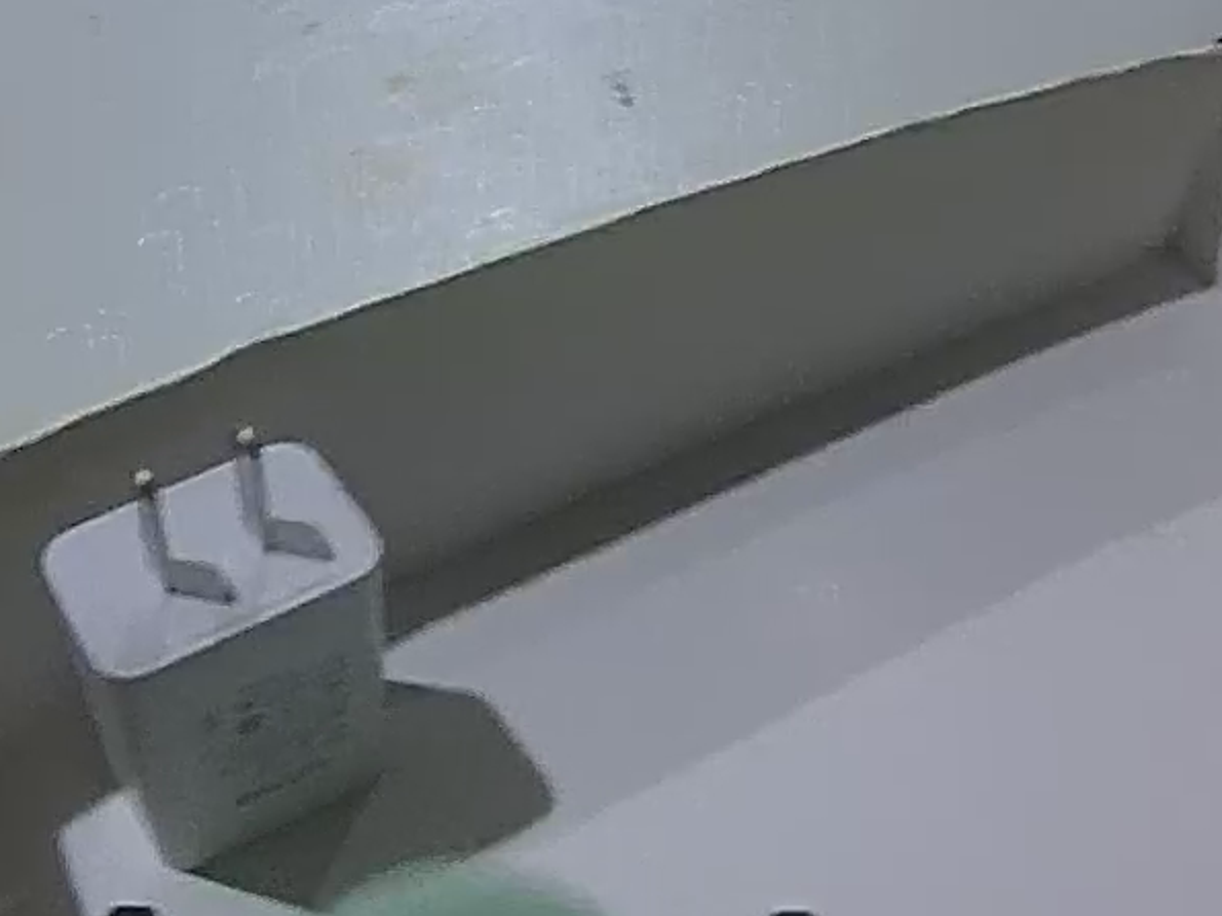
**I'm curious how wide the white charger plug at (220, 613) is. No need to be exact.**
4 centimetres.

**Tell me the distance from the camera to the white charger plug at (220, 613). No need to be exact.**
17 centimetres.

